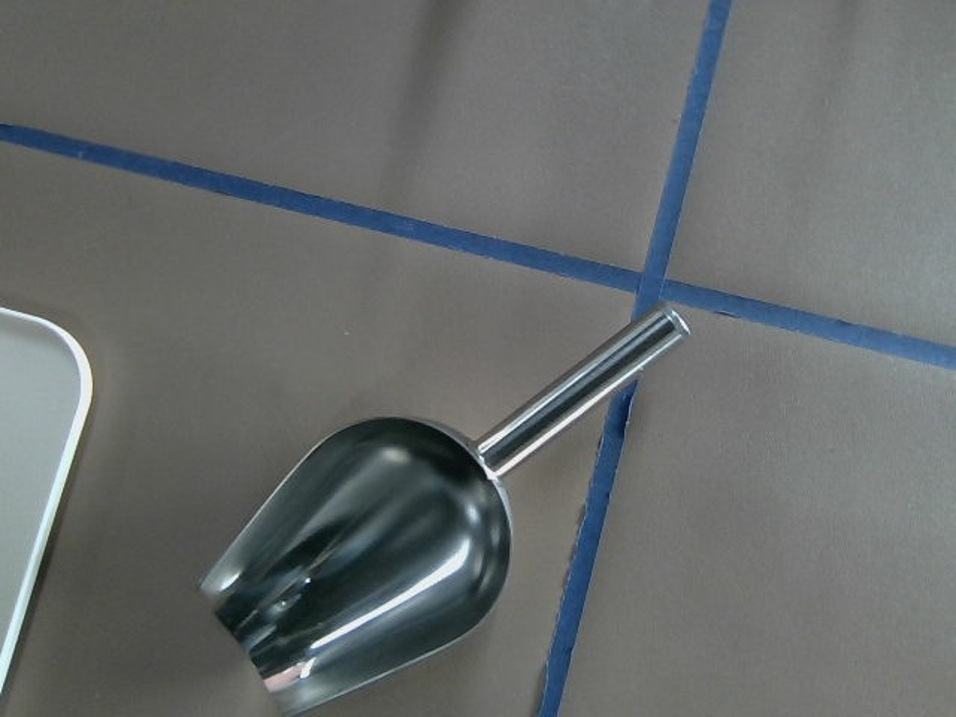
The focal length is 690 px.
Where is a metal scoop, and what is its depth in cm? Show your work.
Position in the image: (374, 556)
Edge pixels: (239, 640), (636, 376)
Apparent size = √((636 − 239)² + (640 − 376)²) = 477 px
Physical size ≈ 20.5 cm
Distance = focal length × physical size ÷ apparent size = 690 × 20.5 ÷ 477 = 29.7 cm
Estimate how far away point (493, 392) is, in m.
0.32
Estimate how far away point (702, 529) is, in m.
0.31
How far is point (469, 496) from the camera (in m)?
0.28
